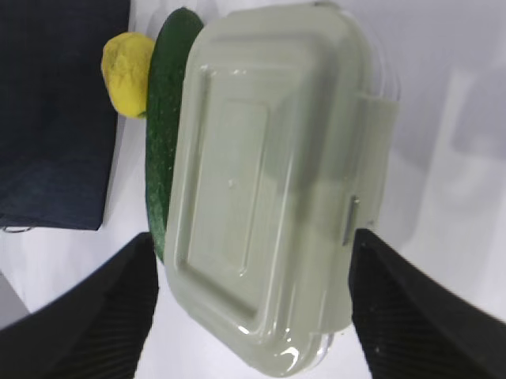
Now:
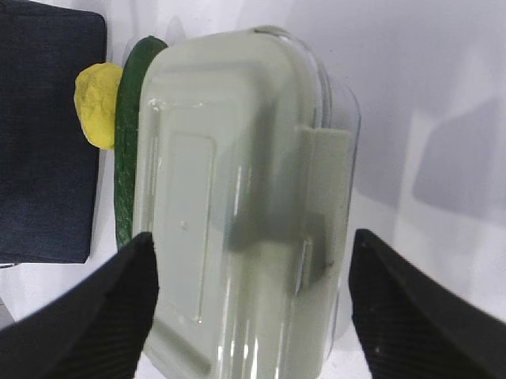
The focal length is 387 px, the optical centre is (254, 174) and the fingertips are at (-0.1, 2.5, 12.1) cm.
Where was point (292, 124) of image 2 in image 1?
[352, 92]
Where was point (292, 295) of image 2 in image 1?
[338, 246]
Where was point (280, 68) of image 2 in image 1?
[341, 40]
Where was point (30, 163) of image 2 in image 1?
[52, 128]
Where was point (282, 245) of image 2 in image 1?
[331, 204]
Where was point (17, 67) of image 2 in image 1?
[44, 32]
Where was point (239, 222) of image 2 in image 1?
[291, 182]
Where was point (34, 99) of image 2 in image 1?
[59, 65]
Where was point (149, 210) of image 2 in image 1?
[194, 169]
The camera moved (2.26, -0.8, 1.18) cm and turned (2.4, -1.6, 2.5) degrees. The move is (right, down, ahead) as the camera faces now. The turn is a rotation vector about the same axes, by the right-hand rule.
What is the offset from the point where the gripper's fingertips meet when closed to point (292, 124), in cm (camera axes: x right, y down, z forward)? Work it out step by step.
In image 1: (352, 92)
Lens distortion: small
Without the rotation = (352, 92) rotated by (-2.4, 1.6, -2.5) degrees = (359, 104)
Disparity in x = 359 - 292 = 67 px
Pixels from centre = 359 - 254 = 105 px
Depth = (focal length * move right - pixels from centre * move ahead) / disparity = (387 * 2.26 - 105 * 1.18) / 67 = (874.62 - 123.9) / 67 = 750.72 / 67 = 11.2 cm
Right of the camera = (x - centre x) * depth / focal length = (292 - 254) * 11.2 / 387 = 1.1 cm
Down from the camera = (y - centre y) * depth / focal length = (124 - 174) * 11.2 / 387 = -1.4 cm
Offset = (right, down, depth) - fingertips = (1.1, -1.4, 11.2) - (-0.1, 2.5, 12.1) = (1.2, -3.9, -0.9) cm
Between the fingers? no
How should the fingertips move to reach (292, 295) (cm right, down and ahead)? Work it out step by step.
In image 1: (338, 246)
Lens distortion: small
Without the rotation = (338, 246) rotated by (-2.4, 1.6, -2.5) degrees = (354, 259)
Disparity in x = 354 - 292 = 62 px
Pixels from centre = 354 - 254 = 100 px
Depth = (focal length * move right - pixels from centre * move ahead) / disparity = (387 * 2.26 - 100 * 1.18) / 62 = (874.62 - 118) / 62 = 756.62 / 62 = 12.2 cm
Right of the camera = (x - centre x) * depth / focal length = (292 - 254) * 12.2 / 387 = 1.2 cm
Down from the camera = (y - centre y) * depth / focal length = (295 - 174) * 12.2 / 387 = 3.8 cm
Offset = (right, down, depth) - fingertips = (1.2, 3.8, 12.2) - (-0.1, 2.5, 12.1) = (1.3, 1.3, 0.1) cm
Between the fingers? maybe
